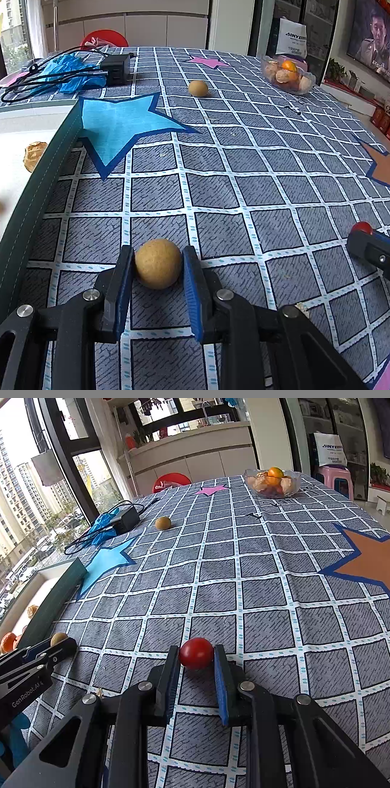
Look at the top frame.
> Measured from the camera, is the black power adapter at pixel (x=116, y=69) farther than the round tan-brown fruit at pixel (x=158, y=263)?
yes
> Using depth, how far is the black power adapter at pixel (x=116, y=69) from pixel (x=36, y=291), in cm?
30.3 cm
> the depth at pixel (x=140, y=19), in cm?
110.1 cm
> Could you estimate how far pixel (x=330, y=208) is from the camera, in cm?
17.9 cm
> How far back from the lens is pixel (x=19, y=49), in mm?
942 mm
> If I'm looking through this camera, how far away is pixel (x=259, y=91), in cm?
34.7 cm
